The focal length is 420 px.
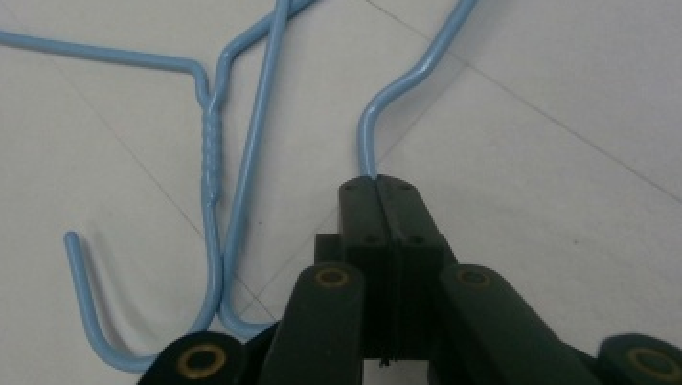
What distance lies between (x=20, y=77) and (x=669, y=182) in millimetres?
232

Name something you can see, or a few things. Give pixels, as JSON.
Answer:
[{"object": "hanger", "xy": [430, 58]}]

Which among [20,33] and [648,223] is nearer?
[648,223]

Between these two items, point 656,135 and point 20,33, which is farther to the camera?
point 20,33

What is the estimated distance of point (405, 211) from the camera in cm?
8.3

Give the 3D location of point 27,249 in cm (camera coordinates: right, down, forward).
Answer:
(-11.5, 2.1, 15.1)

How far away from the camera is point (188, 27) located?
0.153 m

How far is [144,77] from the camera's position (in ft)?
0.506

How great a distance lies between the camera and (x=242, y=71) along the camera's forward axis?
0.142m

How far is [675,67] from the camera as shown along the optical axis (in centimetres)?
10.6

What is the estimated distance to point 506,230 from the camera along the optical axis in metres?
0.108

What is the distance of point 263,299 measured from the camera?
4.81 inches

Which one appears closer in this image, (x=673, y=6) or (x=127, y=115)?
(x=673, y=6)

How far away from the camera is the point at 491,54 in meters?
0.120

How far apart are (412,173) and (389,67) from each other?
34 millimetres

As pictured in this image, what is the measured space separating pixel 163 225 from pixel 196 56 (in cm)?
6.2

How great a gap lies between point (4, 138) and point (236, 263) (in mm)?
121

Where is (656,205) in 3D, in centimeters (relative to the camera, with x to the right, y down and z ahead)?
(7.6, 0.3, 10.0)
